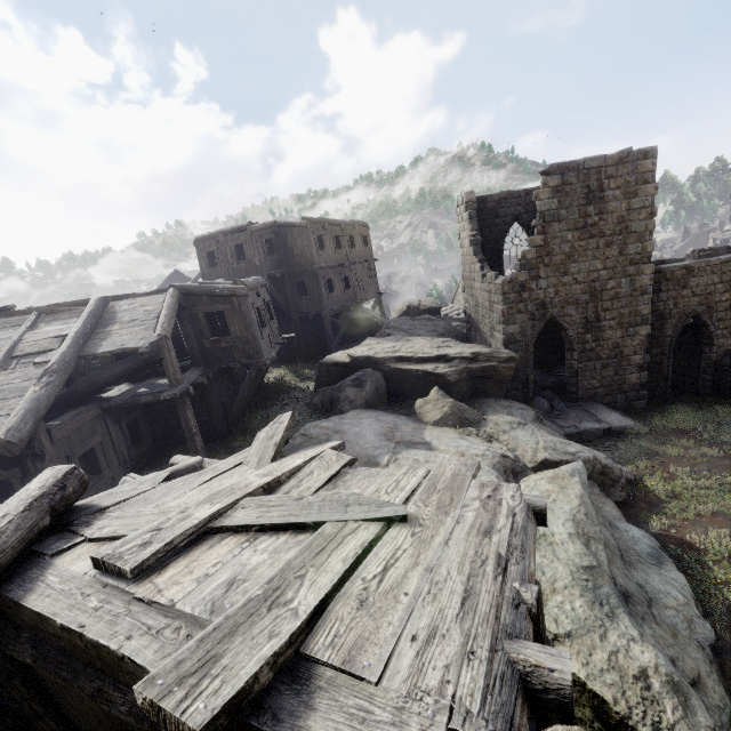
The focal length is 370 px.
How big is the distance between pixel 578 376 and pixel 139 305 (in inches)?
680

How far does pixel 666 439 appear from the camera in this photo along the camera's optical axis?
43.0 ft

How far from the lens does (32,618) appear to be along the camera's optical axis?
272 cm

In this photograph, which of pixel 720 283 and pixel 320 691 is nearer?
pixel 320 691

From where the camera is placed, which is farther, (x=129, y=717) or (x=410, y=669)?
(x=129, y=717)

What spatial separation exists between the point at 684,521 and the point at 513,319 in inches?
337

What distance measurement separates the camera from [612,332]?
1524cm

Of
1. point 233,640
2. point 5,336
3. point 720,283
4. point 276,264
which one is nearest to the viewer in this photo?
point 233,640

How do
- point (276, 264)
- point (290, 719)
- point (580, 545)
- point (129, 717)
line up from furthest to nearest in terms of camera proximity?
point (276, 264) > point (580, 545) > point (129, 717) > point (290, 719)

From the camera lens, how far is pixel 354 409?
13.4 m

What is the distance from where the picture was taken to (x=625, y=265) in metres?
14.5

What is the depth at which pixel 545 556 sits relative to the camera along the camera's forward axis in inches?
246

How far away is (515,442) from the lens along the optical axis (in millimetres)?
10734

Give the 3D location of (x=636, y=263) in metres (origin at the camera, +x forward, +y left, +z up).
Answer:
(14.52, -10.77, 4.06)

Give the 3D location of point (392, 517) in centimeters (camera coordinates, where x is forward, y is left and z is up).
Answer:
(320, -24, -134)

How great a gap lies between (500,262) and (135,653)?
21.0 m

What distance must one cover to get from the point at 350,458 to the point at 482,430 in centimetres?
804

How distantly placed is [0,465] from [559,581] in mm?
12539

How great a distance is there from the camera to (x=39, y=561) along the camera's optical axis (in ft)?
10.2

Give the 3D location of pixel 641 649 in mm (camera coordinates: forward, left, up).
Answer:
(4863, -3670, -3777)

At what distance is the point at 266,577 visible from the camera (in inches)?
99.3

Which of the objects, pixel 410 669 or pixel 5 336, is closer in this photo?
pixel 410 669

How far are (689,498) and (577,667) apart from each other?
307 inches
